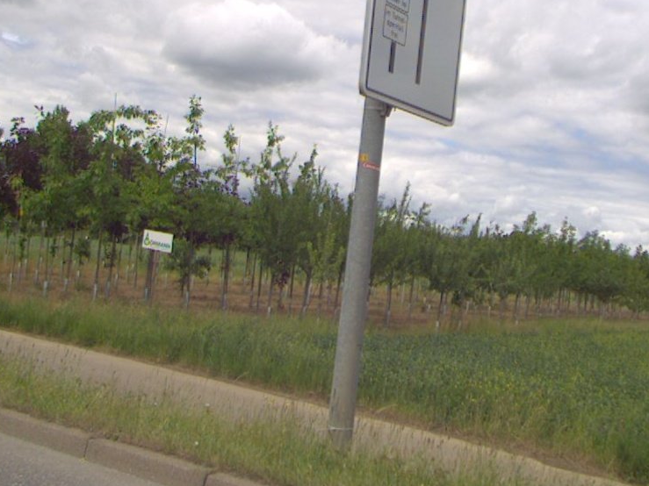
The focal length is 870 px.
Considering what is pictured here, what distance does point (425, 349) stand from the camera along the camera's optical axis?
2063 cm

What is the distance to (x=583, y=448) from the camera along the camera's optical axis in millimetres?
11580

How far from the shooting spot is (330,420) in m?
12.2

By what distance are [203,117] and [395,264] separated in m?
8.29

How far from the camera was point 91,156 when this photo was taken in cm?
2642

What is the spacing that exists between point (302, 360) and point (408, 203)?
1841 centimetres

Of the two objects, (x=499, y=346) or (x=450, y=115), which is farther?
(x=499, y=346)

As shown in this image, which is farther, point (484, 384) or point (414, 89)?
point (484, 384)

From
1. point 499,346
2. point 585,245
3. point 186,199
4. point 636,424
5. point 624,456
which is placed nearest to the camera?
point 624,456

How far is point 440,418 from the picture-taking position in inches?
503

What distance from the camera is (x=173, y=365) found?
1541cm

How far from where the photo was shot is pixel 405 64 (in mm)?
6187

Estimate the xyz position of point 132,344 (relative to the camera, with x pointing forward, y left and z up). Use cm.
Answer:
(1598, 357, -181)

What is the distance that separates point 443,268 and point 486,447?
696 inches

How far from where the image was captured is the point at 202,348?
50.4 ft

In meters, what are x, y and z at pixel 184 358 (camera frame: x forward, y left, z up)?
(15.37, 2.49, -1.98)

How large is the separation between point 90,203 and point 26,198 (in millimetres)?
2272

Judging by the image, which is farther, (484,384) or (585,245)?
(585,245)

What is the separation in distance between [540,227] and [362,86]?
53.9 meters

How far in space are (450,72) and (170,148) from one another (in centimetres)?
2069

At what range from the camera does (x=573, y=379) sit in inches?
665

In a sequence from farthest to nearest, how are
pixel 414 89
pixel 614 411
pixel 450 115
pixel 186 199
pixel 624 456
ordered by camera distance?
pixel 186 199
pixel 614 411
pixel 624 456
pixel 450 115
pixel 414 89

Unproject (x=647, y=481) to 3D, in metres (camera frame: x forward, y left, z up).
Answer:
(10.74, -4.01, -2.86)
